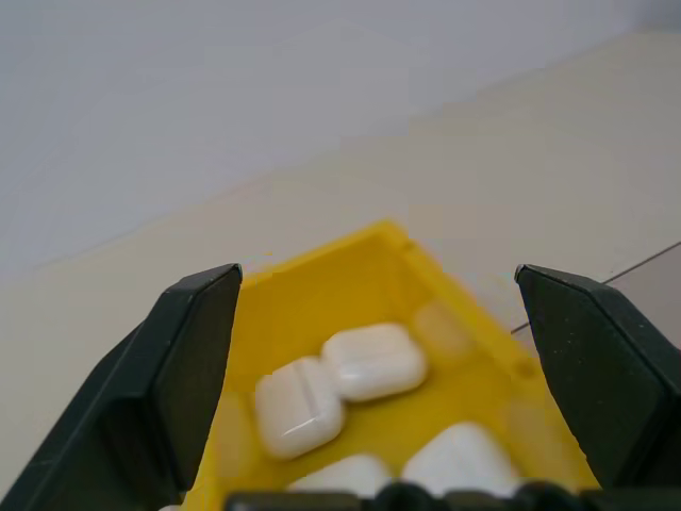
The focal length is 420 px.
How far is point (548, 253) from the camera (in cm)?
30.4
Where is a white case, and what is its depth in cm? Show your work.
Pixel: (375, 361)
Endpoints: (328, 372), (419, 350)
Apparent size = √((419 - 328)² + (372 - 350)²) = 94 px
True size ≈ 4.8 cm
Depth = focal length · true size / apparent size = 420 · 4.8 / 94 = 21.4 cm
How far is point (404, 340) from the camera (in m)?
0.222
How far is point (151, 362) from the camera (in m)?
0.061
